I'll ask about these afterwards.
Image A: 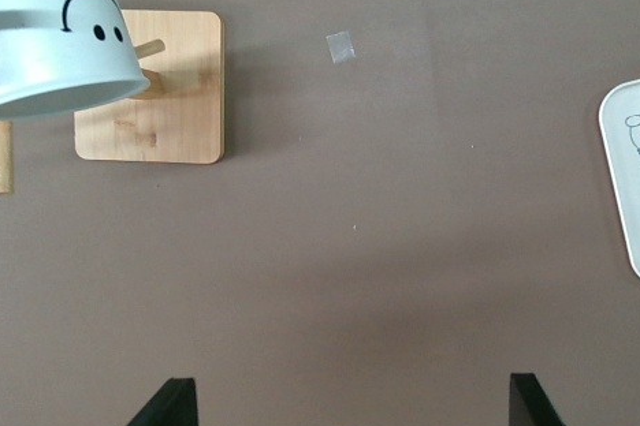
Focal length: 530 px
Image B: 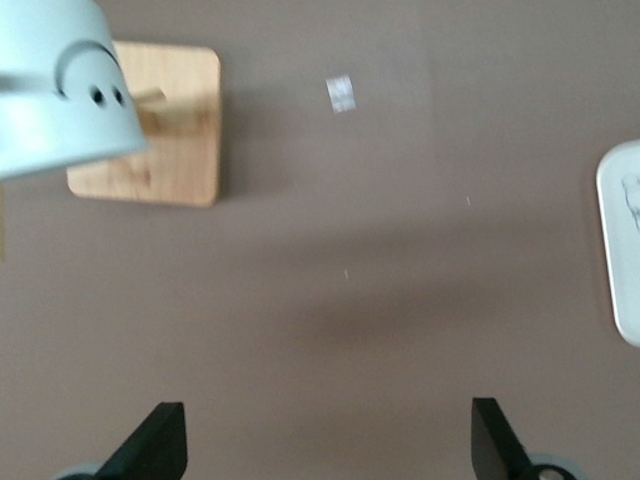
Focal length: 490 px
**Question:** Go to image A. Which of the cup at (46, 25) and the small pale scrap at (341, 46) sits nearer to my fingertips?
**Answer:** the cup

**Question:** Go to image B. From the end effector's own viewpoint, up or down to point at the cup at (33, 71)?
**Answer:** up

